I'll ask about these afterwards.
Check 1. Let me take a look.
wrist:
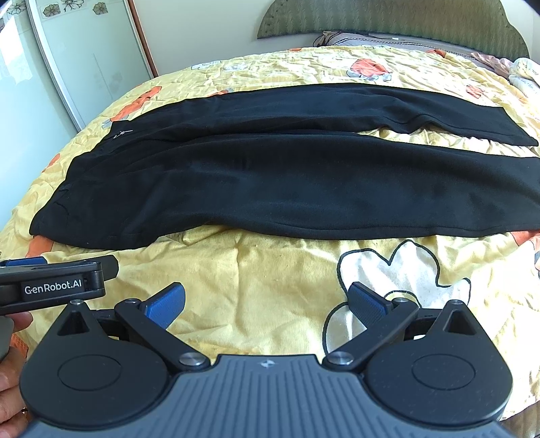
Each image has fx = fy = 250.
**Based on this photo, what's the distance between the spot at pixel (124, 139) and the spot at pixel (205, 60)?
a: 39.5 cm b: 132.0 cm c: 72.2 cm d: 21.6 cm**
b: 132.0 cm

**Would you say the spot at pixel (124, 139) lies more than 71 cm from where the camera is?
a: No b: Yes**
a: No

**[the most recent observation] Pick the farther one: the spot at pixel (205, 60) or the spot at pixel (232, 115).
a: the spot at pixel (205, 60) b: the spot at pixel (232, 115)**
a: the spot at pixel (205, 60)

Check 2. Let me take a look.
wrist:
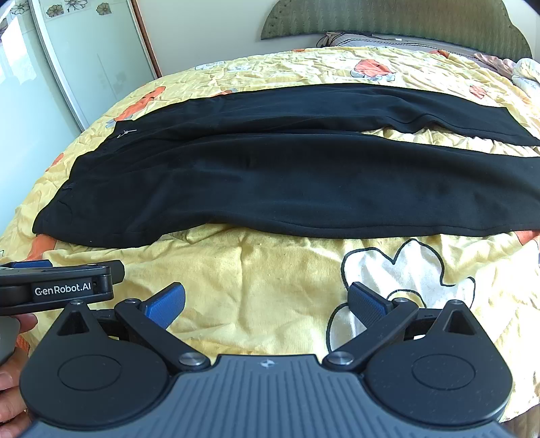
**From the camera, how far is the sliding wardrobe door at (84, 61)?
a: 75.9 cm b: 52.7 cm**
a: 75.9 cm

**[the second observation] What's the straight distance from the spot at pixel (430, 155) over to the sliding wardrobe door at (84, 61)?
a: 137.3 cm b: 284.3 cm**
a: 137.3 cm

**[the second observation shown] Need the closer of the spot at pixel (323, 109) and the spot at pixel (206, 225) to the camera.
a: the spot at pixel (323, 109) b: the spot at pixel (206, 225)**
b: the spot at pixel (206, 225)

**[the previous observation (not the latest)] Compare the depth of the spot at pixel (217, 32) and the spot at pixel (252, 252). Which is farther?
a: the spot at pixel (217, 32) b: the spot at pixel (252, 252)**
a: the spot at pixel (217, 32)

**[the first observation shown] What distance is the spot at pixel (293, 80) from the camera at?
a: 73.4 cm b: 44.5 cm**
b: 44.5 cm

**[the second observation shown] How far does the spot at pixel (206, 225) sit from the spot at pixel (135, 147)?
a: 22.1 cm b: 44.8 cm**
a: 22.1 cm

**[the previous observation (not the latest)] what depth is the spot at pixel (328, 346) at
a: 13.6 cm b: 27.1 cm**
a: 13.6 cm

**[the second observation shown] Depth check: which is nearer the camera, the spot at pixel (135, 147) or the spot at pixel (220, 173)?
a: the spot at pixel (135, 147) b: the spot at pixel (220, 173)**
b: the spot at pixel (220, 173)

